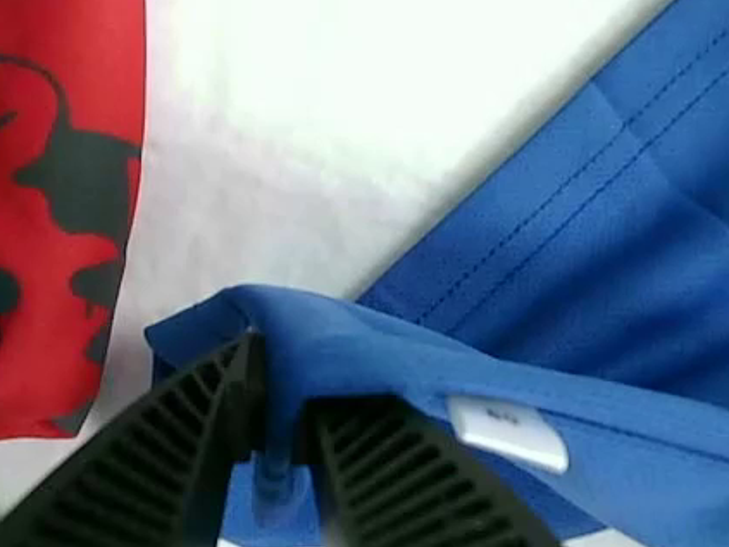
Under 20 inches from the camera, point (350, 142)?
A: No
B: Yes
B
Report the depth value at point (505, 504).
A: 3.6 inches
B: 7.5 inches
A
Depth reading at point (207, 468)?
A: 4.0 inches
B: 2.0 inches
A
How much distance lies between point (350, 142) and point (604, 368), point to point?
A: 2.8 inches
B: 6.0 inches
A
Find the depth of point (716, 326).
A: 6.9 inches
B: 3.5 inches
A
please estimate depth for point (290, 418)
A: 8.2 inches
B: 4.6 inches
B
